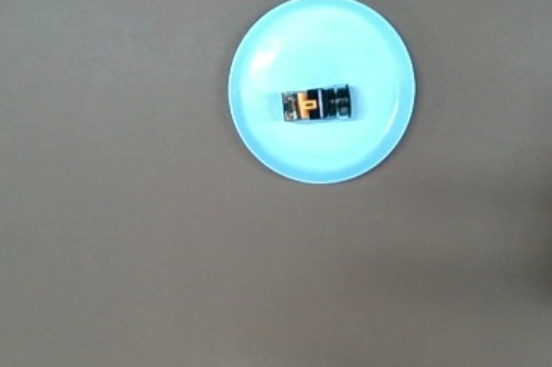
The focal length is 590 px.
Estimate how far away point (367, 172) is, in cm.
61.8
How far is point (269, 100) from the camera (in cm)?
60.5
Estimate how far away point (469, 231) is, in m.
0.624
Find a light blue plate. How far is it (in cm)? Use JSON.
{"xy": [310, 43], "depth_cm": 59.4}
